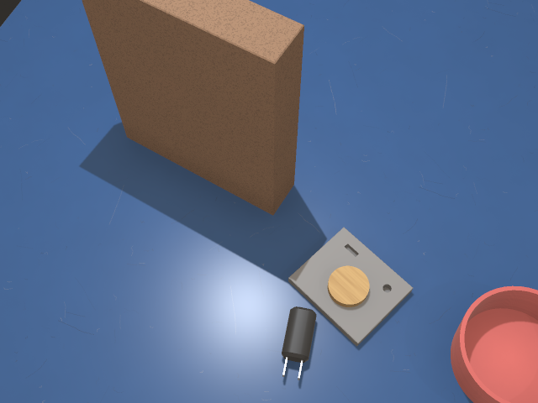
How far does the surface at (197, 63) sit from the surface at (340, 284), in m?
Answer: ~0.225 meters
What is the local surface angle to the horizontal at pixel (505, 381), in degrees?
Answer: ~0°
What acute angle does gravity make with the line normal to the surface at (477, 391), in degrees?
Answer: ~87°
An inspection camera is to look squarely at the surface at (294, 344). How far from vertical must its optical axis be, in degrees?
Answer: ~2°
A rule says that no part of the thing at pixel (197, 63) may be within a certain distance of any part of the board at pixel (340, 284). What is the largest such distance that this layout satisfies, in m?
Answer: ~0.056 meters
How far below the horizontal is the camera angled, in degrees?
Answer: ~62°
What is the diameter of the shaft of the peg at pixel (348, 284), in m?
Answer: ~0.036 meters
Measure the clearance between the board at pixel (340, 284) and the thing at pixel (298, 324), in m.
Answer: ~0.007 meters
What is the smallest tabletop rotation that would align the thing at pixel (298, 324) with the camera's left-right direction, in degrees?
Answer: ~78°
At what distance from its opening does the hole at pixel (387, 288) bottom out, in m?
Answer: ~0.008 meters
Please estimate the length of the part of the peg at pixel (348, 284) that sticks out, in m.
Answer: ~0.007 meters
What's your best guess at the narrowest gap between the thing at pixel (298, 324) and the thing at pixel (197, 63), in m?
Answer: ~0.095 meters
